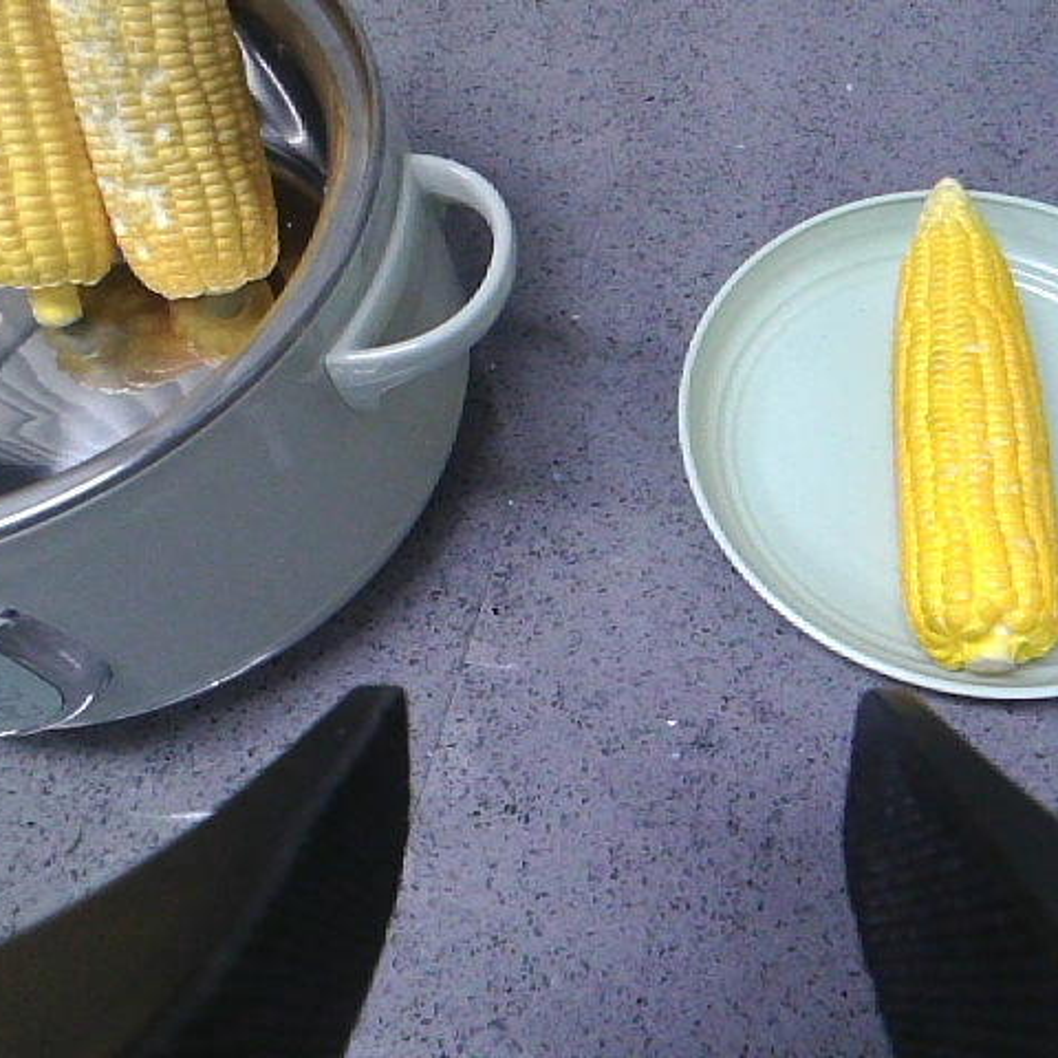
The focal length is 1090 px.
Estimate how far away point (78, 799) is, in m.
0.348
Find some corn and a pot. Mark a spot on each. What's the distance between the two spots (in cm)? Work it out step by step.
Corn: at (981, 552), depth ≈ 32.1 cm
Pot: at (139, 541), depth ≈ 26.5 cm
Gap in the image plane ≈ 22.1 cm
Depth gap = 32.1 − 26.5 = 5.6 cm
Total distance = √(gap in the image plane² + depth gap²) = √(22.1² + 5.6²) = 22.8 cm
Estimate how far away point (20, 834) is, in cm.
34.4
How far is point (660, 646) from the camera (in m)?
0.366
